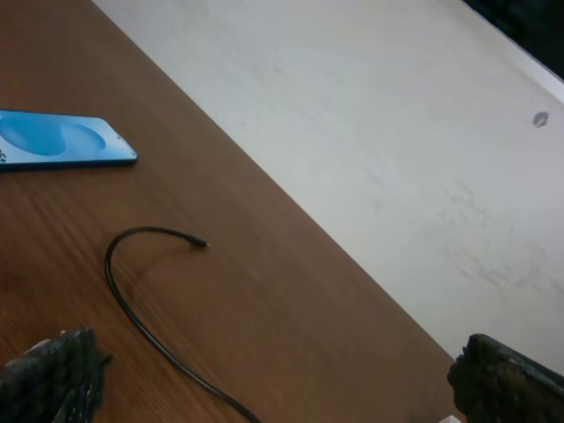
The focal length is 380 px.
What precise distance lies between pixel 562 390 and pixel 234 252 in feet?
1.281

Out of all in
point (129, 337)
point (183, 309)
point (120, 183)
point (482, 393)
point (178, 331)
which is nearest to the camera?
point (482, 393)

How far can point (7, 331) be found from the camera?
227 mm

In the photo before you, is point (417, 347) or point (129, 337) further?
point (417, 347)

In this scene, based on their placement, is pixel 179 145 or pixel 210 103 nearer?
pixel 179 145

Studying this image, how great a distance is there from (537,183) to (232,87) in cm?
50.2

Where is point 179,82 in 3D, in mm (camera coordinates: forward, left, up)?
(716, 194, 243)

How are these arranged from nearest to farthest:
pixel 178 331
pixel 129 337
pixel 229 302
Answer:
1. pixel 129 337
2. pixel 178 331
3. pixel 229 302

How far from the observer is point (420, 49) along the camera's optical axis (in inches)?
21.53

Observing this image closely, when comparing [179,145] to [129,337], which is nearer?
[129,337]

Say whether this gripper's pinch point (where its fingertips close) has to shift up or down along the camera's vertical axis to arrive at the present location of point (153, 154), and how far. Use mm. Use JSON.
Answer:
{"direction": "up", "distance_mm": 107}

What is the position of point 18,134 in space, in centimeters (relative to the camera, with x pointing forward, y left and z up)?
(34.2, 23.8, 7.0)

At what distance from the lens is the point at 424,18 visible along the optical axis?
0.536m

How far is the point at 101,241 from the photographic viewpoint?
0.325 metres

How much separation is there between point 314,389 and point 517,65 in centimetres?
48.3

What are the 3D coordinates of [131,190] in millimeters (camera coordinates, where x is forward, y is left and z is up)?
(402, 159, 22)

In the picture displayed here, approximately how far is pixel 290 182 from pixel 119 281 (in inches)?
15.88

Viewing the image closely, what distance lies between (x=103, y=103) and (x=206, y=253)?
257mm

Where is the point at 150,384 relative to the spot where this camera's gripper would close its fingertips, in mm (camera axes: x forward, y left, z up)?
(165, 90, -84)

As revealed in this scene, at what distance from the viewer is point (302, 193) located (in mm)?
661

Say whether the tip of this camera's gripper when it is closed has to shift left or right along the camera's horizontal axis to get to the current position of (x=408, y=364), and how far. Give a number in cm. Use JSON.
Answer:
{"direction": "right", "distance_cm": 16.8}

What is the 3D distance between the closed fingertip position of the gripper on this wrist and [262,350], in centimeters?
27.4

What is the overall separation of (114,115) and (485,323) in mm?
617

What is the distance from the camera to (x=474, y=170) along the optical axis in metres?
0.550

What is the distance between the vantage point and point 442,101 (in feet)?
1.798

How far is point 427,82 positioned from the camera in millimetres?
552

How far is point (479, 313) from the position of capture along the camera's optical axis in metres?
0.586
